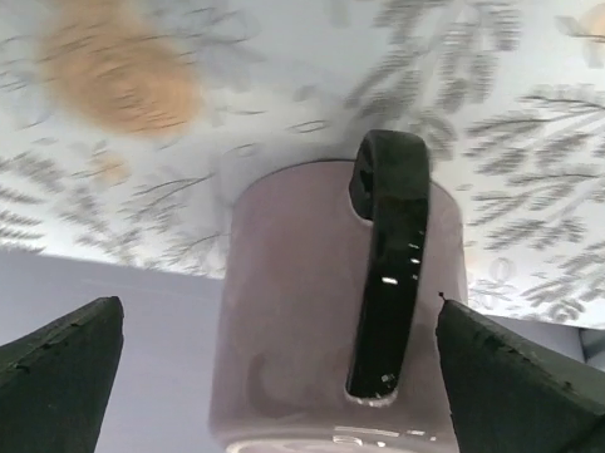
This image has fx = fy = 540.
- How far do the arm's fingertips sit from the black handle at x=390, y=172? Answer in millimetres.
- approx. 50 mm
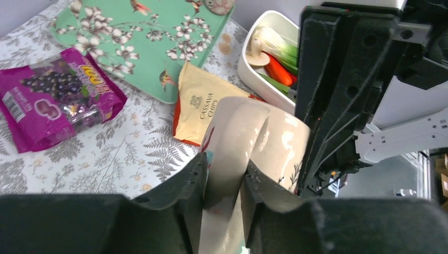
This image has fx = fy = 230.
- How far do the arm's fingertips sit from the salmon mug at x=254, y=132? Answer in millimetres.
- approx. 34 mm
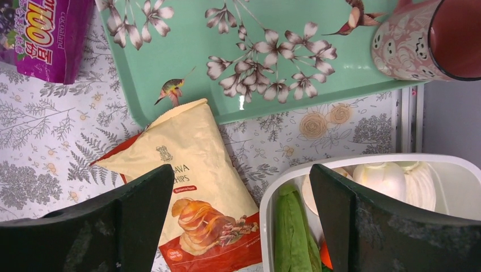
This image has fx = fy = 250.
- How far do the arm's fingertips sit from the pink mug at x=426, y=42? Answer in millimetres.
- approx. 206 mm
